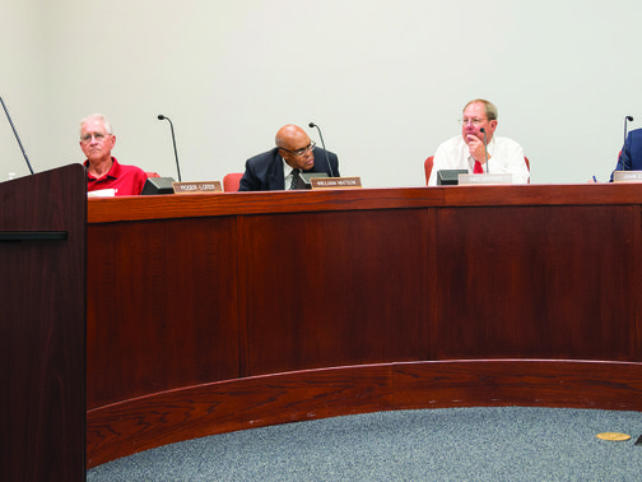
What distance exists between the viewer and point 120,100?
568 cm

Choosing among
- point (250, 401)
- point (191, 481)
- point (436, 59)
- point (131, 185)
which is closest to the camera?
point (191, 481)

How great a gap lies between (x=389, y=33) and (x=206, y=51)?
4.14 feet

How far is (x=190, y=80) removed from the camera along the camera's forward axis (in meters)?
5.50

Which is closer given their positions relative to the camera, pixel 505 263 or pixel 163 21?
pixel 505 263

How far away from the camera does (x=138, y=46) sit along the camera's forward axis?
559cm

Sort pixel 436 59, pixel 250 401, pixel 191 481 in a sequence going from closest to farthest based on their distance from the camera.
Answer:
pixel 191 481
pixel 250 401
pixel 436 59

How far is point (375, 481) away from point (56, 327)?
3.28 feet

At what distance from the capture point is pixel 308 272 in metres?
2.92

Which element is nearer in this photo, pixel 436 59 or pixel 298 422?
pixel 298 422

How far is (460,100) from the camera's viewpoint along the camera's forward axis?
16.5 ft

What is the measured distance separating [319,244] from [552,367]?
0.98 metres

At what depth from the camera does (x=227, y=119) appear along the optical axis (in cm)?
546

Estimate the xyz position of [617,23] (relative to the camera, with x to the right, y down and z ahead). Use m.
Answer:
(1.72, -1.26, 4.73)

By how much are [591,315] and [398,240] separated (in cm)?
76

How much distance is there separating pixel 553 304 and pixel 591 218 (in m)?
0.35

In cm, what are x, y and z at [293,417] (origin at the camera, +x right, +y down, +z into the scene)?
(-10, 63, 291)

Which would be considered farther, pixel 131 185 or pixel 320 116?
pixel 320 116

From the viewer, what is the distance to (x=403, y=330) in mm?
3046

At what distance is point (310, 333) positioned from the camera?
2.93 metres

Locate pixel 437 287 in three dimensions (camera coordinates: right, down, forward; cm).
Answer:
(44, 17, 306)

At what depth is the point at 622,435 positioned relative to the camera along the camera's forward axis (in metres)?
2.71

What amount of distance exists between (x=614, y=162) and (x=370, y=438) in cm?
286
